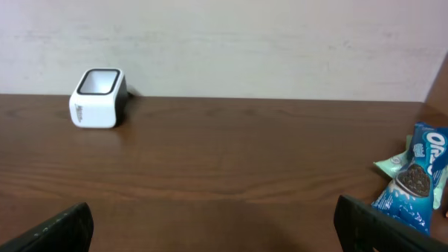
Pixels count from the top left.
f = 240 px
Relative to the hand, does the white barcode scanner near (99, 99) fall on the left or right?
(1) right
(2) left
(2)
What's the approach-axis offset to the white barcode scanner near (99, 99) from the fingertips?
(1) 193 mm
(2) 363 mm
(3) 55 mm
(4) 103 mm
(2)
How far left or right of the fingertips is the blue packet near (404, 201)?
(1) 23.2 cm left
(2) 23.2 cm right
(2)
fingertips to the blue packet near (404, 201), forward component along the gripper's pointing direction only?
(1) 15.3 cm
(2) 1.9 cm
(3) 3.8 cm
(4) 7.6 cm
(1)
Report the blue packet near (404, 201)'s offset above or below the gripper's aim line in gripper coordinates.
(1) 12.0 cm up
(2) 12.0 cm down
(2)
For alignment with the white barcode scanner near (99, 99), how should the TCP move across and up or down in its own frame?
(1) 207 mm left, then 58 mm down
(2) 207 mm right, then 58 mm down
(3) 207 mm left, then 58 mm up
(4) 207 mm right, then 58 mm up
(1)
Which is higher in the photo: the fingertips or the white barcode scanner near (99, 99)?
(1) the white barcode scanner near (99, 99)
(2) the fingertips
(1)
